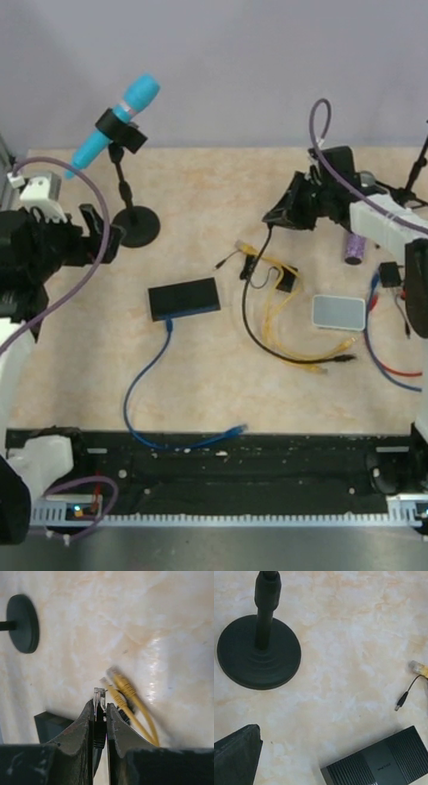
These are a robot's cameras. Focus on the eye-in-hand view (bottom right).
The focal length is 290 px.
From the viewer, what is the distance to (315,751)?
0.37 meters

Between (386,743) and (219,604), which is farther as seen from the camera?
(219,604)

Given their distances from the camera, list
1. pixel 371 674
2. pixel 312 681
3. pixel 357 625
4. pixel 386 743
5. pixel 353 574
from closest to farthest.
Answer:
pixel 386 743 < pixel 312 681 < pixel 371 674 < pixel 357 625 < pixel 353 574

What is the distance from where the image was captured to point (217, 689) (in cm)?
37.5

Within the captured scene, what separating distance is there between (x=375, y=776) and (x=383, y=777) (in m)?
0.01

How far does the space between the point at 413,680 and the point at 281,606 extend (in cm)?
23.4

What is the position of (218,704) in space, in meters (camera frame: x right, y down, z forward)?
(-0.126, 0.033, 0.367)

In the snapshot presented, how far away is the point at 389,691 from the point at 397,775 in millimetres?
129

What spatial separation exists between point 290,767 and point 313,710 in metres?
0.08

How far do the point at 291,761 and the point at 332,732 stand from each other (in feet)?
0.22

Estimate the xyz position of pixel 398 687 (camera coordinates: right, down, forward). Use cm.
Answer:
(12.0, 1.5, 44.2)

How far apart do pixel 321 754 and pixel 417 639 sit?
0.856ft

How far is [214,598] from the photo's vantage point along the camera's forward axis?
428 mm

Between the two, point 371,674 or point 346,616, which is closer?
point 371,674

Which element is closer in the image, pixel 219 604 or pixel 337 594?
pixel 219 604

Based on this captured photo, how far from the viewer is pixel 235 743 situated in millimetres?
118

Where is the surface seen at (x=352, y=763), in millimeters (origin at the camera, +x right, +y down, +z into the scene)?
(38, 104, 348)

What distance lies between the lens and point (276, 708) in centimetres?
38.3

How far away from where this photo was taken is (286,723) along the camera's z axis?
37.7cm

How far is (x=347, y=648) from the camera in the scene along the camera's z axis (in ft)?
1.47

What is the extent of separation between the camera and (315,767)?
0.36 m

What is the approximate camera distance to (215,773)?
10.0 cm

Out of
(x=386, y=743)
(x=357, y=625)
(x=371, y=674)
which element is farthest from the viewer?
(x=357, y=625)
